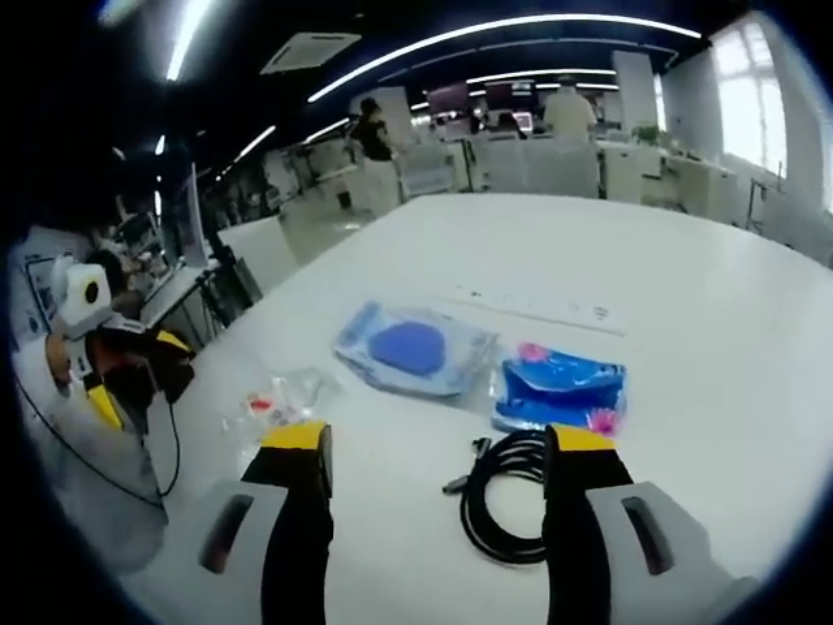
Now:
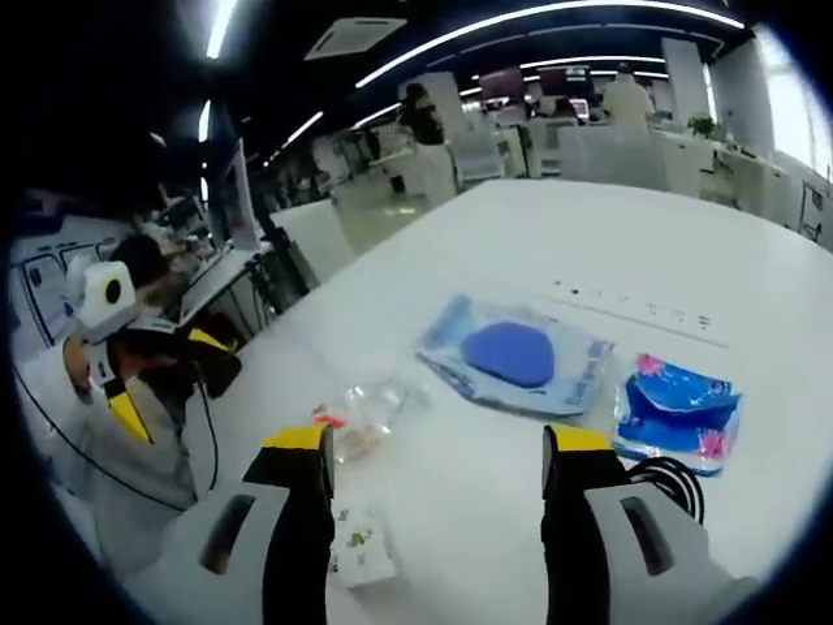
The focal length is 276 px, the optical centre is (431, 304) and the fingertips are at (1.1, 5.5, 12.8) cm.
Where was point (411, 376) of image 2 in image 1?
[327, 369]
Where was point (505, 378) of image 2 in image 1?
[402, 367]
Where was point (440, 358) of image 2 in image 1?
[351, 354]
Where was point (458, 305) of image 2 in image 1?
[369, 309]
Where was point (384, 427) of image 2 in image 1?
[303, 409]
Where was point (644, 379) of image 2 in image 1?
[528, 365]
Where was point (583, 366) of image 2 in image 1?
[467, 355]
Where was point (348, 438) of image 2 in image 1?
[273, 417]
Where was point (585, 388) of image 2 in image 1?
[465, 373]
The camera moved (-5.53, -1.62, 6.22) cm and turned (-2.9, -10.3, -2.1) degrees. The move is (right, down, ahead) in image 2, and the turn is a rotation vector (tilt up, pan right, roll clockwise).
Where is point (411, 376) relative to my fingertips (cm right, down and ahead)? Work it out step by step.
In image 1: (327, 369)
Lens distortion: too large to triangulate
Depth by eye ≈ 31.9 cm
Right of the camera ≈ -2.4 cm
Down from the camera ≈ 8.6 cm
Offset = (right, down, depth) - fingertips = (-2.4, 8.6, 31.9) - (1.1, 5.5, 12.8) = (-3.5, 3.1, 19.1) cm
Between the fingers? no
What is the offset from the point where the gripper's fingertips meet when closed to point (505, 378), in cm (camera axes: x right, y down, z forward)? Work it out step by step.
In image 1: (402, 367)
Lens distortion: too large to triangulate
Depth by eye ≈ 26.9 cm
Right of the camera ≈ 7.6 cm
Down from the camera ≈ 7.6 cm
Offset = (right, down, depth) - fingertips = (7.6, 7.6, 26.9) - (1.1, 5.5, 12.8) = (6.5, 2.1, 14.1) cm
Between the fingers? no
